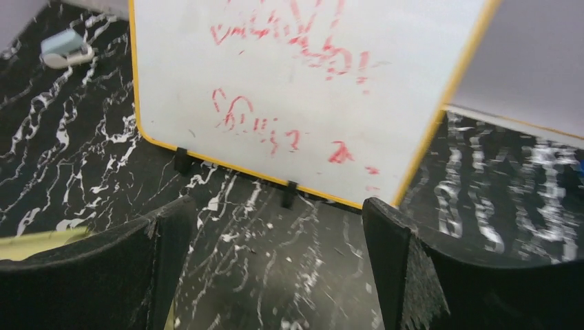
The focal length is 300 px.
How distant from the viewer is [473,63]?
16.04 inches

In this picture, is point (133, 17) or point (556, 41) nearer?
point (133, 17)

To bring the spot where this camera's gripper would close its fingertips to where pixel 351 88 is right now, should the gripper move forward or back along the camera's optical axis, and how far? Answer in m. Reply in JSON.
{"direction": "forward", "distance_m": 0.159}

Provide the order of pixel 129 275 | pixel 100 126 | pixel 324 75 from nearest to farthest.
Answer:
1. pixel 129 275
2. pixel 324 75
3. pixel 100 126

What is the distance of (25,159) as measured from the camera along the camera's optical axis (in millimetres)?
411

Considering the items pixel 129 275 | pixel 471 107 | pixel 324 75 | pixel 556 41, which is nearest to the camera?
pixel 129 275

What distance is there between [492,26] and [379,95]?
0.615 feet

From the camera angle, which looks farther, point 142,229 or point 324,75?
point 324,75

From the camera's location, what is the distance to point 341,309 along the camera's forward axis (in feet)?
1.158

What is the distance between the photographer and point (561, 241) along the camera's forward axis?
1.282 feet

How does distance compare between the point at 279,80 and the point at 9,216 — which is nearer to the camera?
the point at 279,80

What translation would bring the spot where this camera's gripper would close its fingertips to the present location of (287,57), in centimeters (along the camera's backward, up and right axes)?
(-15.9, 13.2, 0.3)

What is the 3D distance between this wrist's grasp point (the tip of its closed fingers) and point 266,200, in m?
0.253

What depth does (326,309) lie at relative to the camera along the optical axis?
1.155 ft

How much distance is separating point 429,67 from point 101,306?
303 millimetres

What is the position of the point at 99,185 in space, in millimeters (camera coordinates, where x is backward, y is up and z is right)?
(-400, -23, -261)

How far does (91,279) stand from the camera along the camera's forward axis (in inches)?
2.84

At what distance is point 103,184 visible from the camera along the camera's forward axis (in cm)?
40.1

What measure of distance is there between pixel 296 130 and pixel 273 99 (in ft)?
0.142

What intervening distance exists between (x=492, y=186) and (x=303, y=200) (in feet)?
0.879

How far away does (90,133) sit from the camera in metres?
0.429

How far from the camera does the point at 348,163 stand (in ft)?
1.146

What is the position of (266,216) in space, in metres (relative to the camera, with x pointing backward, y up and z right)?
(-0.391, -0.064, -0.034)

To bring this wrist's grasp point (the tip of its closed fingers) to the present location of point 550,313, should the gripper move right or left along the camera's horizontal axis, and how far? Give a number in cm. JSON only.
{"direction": "right", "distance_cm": 4.8}

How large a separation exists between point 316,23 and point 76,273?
28.4 cm

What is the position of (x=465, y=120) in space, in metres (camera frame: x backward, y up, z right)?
(-0.457, 0.073, 0.266)

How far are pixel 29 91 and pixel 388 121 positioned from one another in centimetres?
52.5
